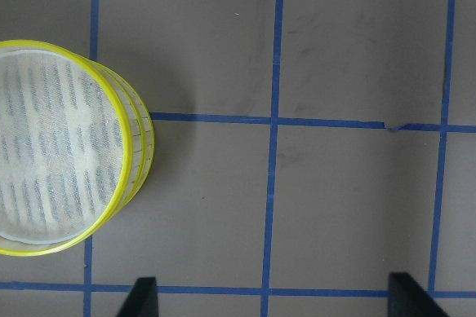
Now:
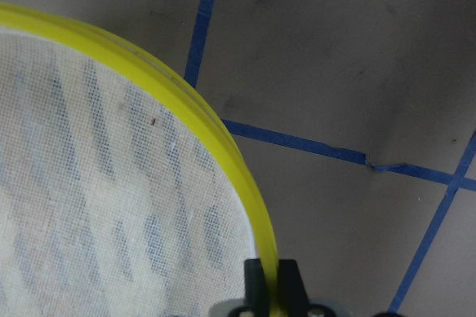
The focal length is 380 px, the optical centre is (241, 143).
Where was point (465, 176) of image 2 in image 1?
[448, 123]
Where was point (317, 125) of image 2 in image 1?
[350, 111]
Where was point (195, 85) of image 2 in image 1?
[278, 102]
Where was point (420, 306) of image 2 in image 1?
[453, 222]
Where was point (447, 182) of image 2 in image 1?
[438, 130]
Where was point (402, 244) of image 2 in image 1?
[425, 177]
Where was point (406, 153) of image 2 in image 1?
[407, 117]
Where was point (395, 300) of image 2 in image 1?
[435, 220]
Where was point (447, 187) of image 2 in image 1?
[439, 133]
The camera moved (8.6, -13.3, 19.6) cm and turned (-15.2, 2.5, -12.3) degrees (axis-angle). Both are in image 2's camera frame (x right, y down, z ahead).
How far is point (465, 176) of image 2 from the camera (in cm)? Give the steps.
Same point in image 1: (448, 123)
Lens distortion: small
With the camera's turn undone = (448, 123) rotated by (15.2, -2.5, 12.3) degrees = (444, 65)
Parallax in y = 65 - 176 = -111 px
Pixels from centre = 65 - 143 = -78 px
Depth = (focal length * move down - pixels from centre * move ahead) / parallax = (380 * (-13.3) - (-78) * 19.6) / (-111) = (-5054 - (-1528.8)) / (-111) = -3525.2 / (-111) = 31.8 cm
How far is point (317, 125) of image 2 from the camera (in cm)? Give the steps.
Same point in image 1: (350, 111)
Lens distortion: small
With the camera's turn undone = (350, 111) rotated by (15.2, -2.5, 12.3) degrees = (353, 30)
Parallax in y = 30 - 125 = -95 px
Pixels from centre = 30 - 143 = -113 px
Depth = (focal length * move down - pixels from centre * move ahead) / parallax = (380 * (-13.3) - (-113) * 19.6) / (-95) = (-5054 - (-2214.8)) / (-95) = -2839.2 / (-95) = 29.9 cm
